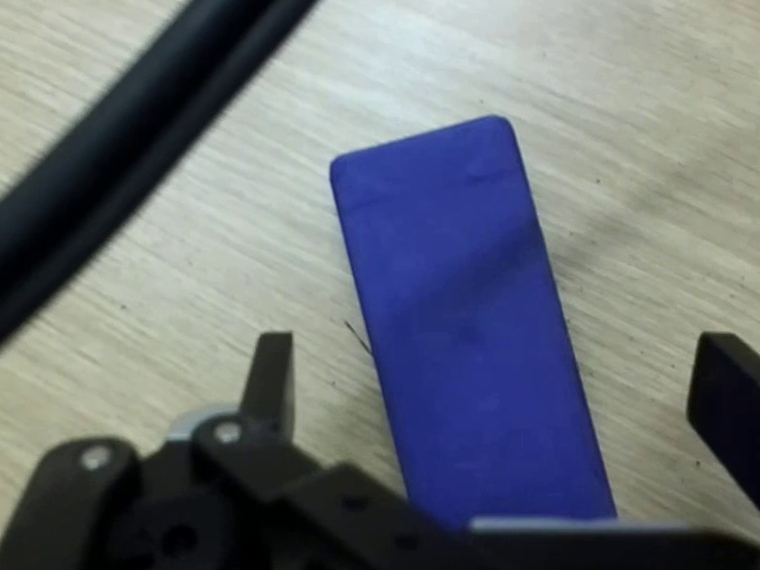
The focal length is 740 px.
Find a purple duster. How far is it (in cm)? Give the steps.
Pixel: (466, 317)
Endpoints: (375, 364), (562, 314)
Size in pixels = √((562 − 375)² + (364 − 314)²) = 194 px
Physical size ≈ 4.8 cm
Distance = focal length × physical size ÷ size in pixels = 740 × 4.8 ÷ 194 = 18.3 cm
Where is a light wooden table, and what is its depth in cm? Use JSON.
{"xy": [709, 115], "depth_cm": 20.7}
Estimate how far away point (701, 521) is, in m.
0.202
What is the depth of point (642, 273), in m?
0.207
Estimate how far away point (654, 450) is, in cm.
20.4
